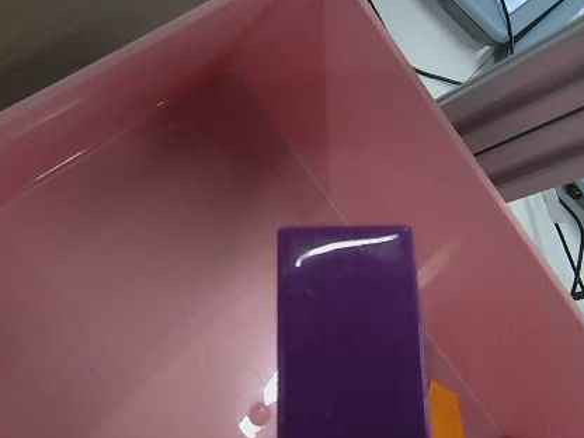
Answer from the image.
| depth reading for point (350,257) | 13.0 cm |
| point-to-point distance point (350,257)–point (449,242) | 21.3 cm |
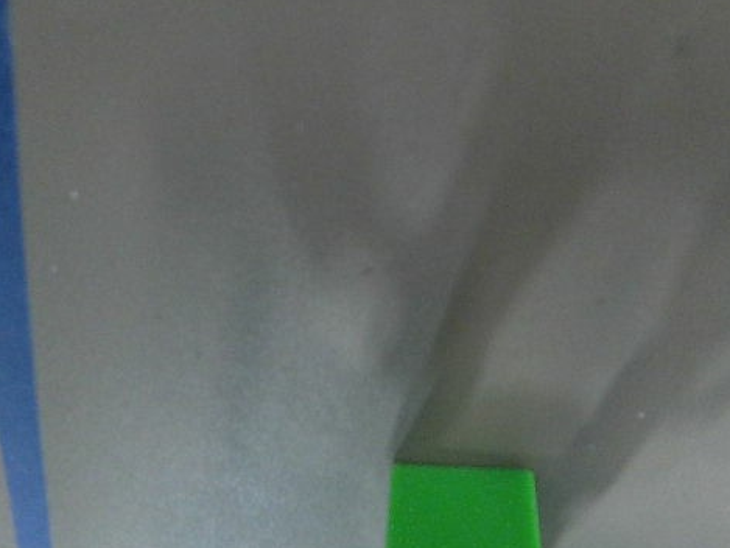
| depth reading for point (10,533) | 21.1 cm |
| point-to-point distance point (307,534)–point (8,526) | 8.7 cm |
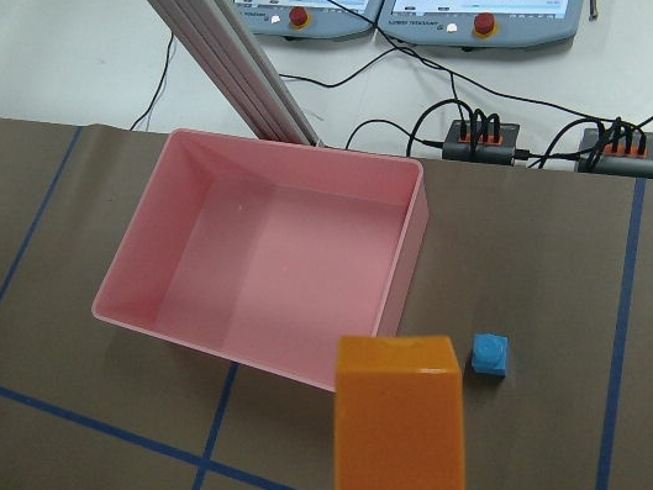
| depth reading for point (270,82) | 59.4 cm |
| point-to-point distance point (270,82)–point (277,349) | 29.7 cm |
